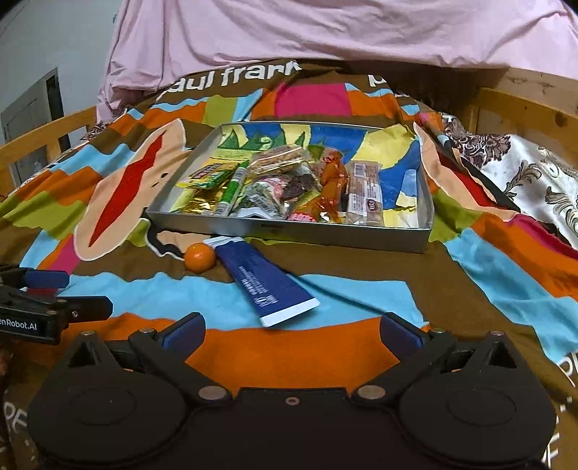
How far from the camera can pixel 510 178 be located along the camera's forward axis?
0.273m

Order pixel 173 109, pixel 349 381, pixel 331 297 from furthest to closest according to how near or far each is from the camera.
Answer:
pixel 173 109 → pixel 331 297 → pixel 349 381

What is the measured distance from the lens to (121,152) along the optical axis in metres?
0.431

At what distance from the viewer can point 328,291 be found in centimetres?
21.0

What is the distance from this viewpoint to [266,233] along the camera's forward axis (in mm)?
292

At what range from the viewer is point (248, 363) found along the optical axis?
167mm

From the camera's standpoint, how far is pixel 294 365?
0.536 ft

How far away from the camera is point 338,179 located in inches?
11.80

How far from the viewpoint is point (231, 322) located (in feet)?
0.679

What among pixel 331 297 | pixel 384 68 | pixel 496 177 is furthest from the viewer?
pixel 384 68

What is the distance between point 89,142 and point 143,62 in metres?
0.433

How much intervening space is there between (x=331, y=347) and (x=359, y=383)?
3.5cm

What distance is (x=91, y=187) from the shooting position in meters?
0.374

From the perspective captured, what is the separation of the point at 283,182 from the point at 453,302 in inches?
9.44

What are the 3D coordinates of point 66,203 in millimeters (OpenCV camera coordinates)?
(-368, -59, 334)

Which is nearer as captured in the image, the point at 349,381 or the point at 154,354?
the point at 154,354

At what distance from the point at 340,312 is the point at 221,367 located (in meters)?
0.097

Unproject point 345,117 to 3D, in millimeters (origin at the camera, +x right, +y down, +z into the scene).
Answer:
(103, -216, 459)

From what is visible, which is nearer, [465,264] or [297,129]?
[465,264]

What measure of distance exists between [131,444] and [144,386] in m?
0.020

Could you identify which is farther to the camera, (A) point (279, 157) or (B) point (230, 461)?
(A) point (279, 157)

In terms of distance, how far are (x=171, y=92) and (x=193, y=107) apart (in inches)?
5.16

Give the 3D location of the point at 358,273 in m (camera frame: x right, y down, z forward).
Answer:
(0.061, 0.034, 0.231)
